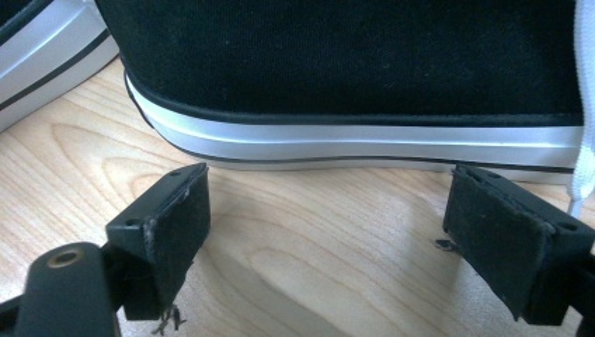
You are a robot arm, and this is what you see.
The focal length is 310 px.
I want to know how far the spot at pixel 560,135 is from the camera. Report lengths in cm. Use a full sentence. In camera coordinates, the spot at pixel 560,135 has a depth of 8.7 centimetres.
Do you think the spot at pixel 142,30 or the spot at pixel 298,233 is closer to the camera? Use a full sentence. Comparing how far the spot at pixel 142,30 and the spot at pixel 298,233 are from the camera, the nearer is the spot at pixel 142,30.
From the camera's point of view, which is nearer: the spot at pixel 507,184 or the spot at pixel 272,282? Use a full sentence. From the camera's viewpoint, the closer of the spot at pixel 507,184 and the spot at pixel 272,282 is the spot at pixel 507,184.
Give me the direct distance from the spot at pixel 298,233 to the spot at pixel 322,289. Report lengths in cm. Use a full sentence. In the real scene, the spot at pixel 298,233 and the spot at pixel 322,289 are separated by 1.9 centimetres, point to point.
What is the depth value of the spot at pixel 322,289, in cm? Use a full sentence. The photo places the spot at pixel 322,289 at a depth of 9.4 centimetres.
Find the depth of the spot at pixel 236,115. Report lengths in cm. Use a full sentence. From the lens, the spot at pixel 236,115 is about 8.7 centimetres away.
Could you work out the distance between the spot at pixel 507,184 and the spot at pixel 560,135, in cm? Use a full sentence. The Euclidean distance from the spot at pixel 507,184 to the spot at pixel 560,135 measures 3.0 centimetres.
How far does the spot at pixel 236,115 sit from the spot at pixel 272,282, in cm? Use a full sentence. Going straight from the spot at pixel 272,282 to the spot at pixel 236,115 covers 5.2 centimetres.
